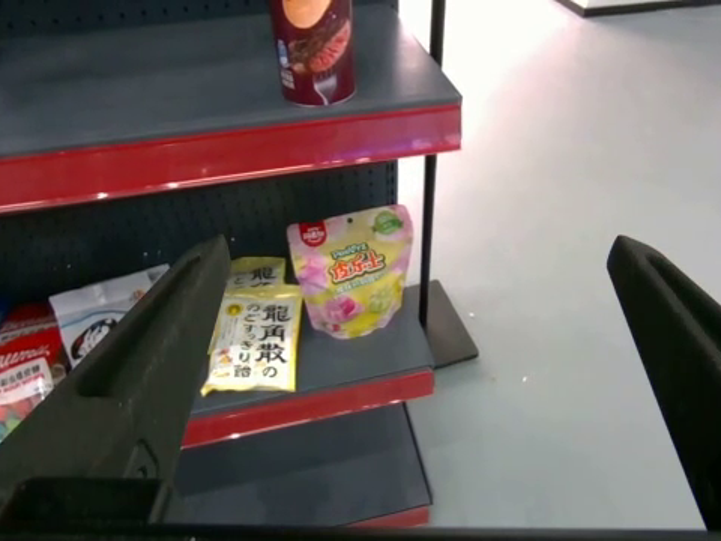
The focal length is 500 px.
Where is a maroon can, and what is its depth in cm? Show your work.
Position in the image: (311, 21)
Endpoints: (279, 53), (352, 50)
Size in the image = √((352 − 279)² + (53 − 50)²) = 73 px
True size ≈ 6.1 cm
Distance from the camera = focal length × true size / size in the image = 500 × 6.1 / 73 = 41.8 cm
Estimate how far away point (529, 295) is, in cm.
164.8
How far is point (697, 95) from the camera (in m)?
2.631
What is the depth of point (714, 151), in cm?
227.3
